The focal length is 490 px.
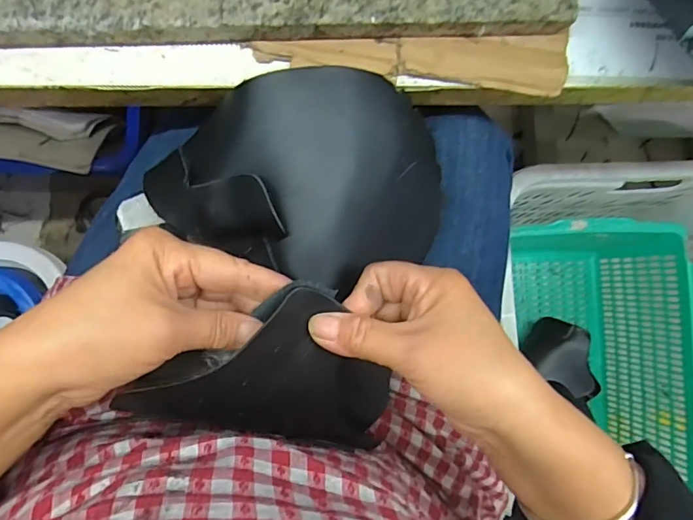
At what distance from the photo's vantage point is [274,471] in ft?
0.754

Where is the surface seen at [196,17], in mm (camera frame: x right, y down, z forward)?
(-91, -146, 294)

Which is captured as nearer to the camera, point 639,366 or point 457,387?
point 457,387

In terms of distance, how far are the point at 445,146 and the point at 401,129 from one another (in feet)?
0.309

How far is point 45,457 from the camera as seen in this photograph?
27.8cm

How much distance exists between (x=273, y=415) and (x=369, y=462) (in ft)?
0.238

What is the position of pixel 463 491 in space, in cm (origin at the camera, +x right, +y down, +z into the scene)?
(9.2, 18.3, 38.5)

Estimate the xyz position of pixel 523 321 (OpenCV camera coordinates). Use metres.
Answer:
(0.415, 0.145, 1.145)

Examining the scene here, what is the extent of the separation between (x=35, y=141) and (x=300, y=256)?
2.242ft

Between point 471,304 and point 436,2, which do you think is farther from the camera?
point 436,2

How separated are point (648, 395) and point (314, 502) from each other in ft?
3.487

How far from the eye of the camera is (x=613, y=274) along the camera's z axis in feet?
3.592

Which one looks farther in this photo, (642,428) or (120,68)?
(642,428)

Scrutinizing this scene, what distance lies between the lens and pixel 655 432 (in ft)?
3.367

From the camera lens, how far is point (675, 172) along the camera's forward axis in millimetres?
745

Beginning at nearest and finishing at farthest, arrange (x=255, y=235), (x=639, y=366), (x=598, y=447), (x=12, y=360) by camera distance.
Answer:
(x=12, y=360) < (x=598, y=447) < (x=255, y=235) < (x=639, y=366)

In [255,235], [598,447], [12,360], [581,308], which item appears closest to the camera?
[12,360]

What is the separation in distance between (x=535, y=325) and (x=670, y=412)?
11.87 inches

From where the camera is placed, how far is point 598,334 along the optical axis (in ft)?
3.770

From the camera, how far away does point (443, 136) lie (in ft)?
1.338

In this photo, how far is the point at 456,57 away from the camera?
13.41 inches

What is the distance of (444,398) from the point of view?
0.802 ft

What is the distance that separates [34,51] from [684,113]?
1114 mm
